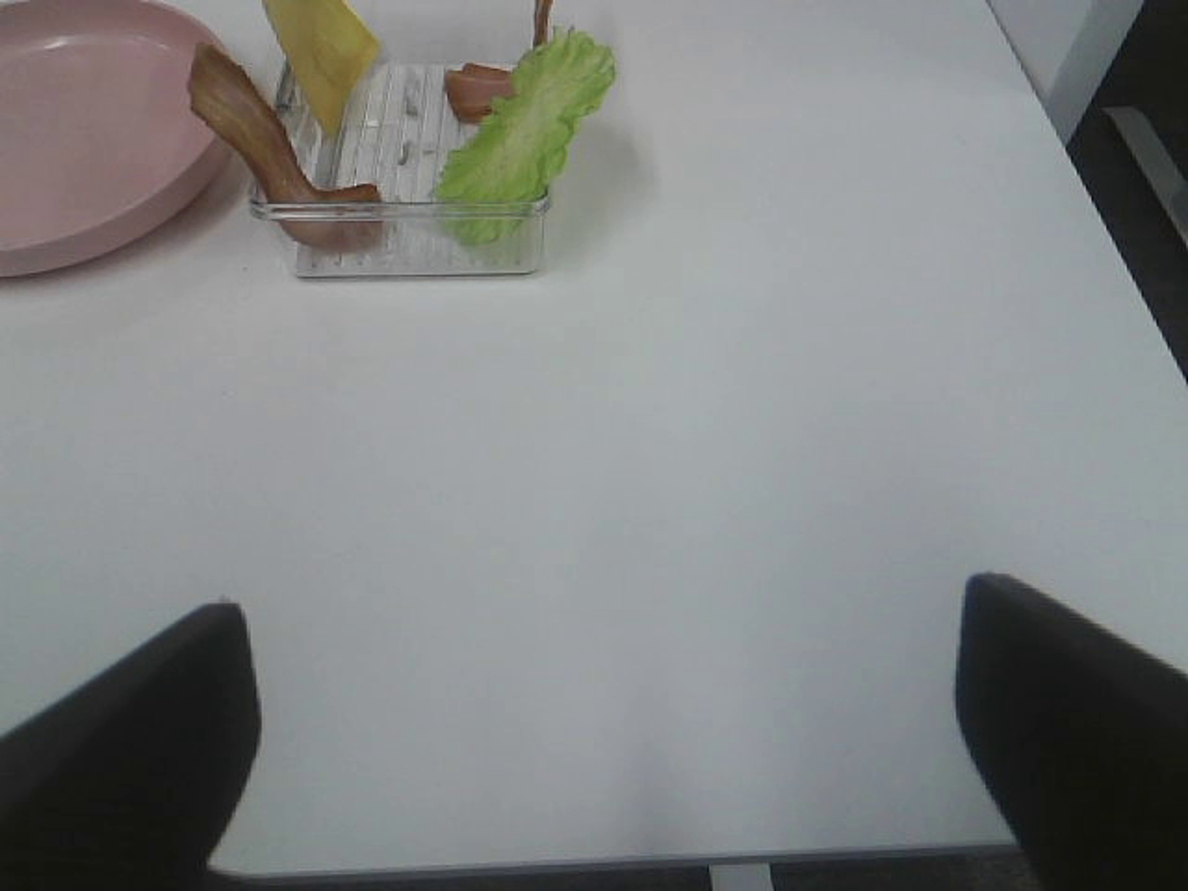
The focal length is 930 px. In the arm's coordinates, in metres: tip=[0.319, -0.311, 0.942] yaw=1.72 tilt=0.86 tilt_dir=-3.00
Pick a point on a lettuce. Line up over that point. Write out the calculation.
Lettuce: pixel (524, 121)
Where the gripper would land: (567, 816)
Error right in the image: about -0.023 m
Error up in the image: about 0.303 m
Image right, in the arm's axes = (cos(yaw), sin(yaw)) = (cos(1.72), sin(1.72)) = (-0.149, 0.989)
Image up, in the arm's axes = (-sin(yaw), cos(yaw)) = (-0.989, -0.149)
Move = error right * image right + error up * image up = -0.023 * (-0.149, 0.989) + 0.303 * (-0.989, -0.149) = (-0.296, -0.068) m
New position = tip + move = (0.319, -0.311) + (-0.296, -0.068) = (0.023, -0.379) m
Length of the move = sqrt((-0.296)^2 + (-0.068)^2) = 0.304 m
Already lined up (within 0.02 m)? 0.304 >= 0.02, so no
